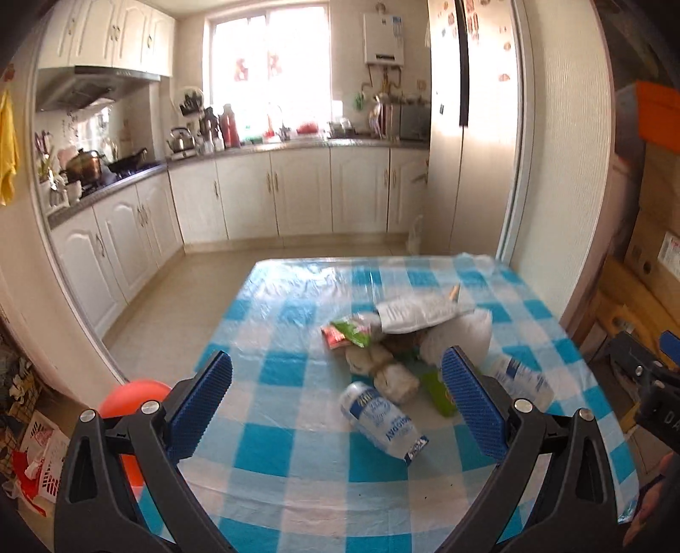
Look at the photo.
Prompt: Is pixel (340, 55) less than 360 cm from the camera? Answer yes or no.
Response: Yes.

Prompt: I'm trying to tell which is farther from the camera, pixel (140, 186) or pixel (332, 269).
Response: Pixel (140, 186).

Prompt: Pixel (249, 175) further away than pixel (185, 307)? Answer yes or no.
Response: Yes.

Prompt: Under 300 cm from the camera, pixel (413, 75)? Answer yes or no.
Response: Yes.

Prompt: depth from camera for pixel (134, 138)
[centimeters]
Response: 153 cm.

